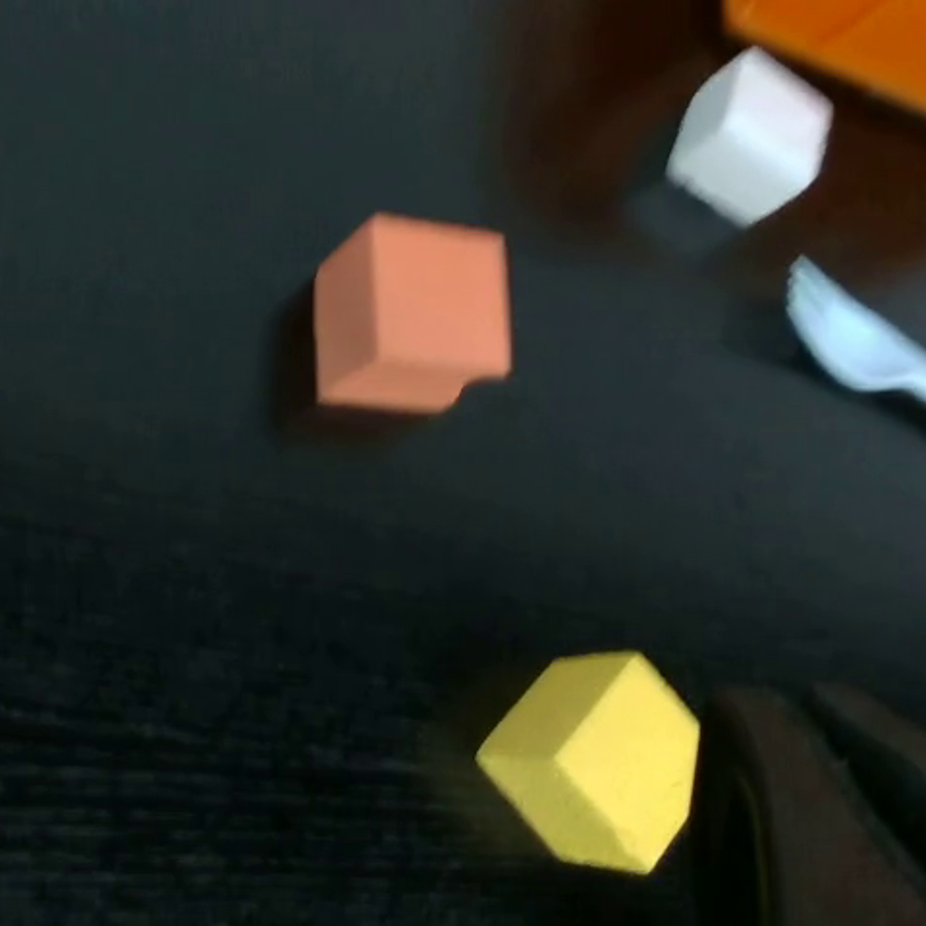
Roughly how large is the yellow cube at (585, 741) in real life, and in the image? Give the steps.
Physical span ≈ 5.1 cm
Edge pixels: (530, 686), (676, 832)
Span in pixels = √((676 - 530)² + (832 - 686)²) = 206 px
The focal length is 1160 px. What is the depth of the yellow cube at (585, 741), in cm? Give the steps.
Depth = focal length · physical span / span in pixels = 1160 · 5.1 / 206 = 28.7 cm
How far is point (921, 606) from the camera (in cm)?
37.8
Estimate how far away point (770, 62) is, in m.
0.417
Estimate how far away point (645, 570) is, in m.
0.337
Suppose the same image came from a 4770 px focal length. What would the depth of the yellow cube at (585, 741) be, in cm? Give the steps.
Depth = focal length · physical span / span in pixels = 4770 · 5.1 / 206 = 118.1 cm
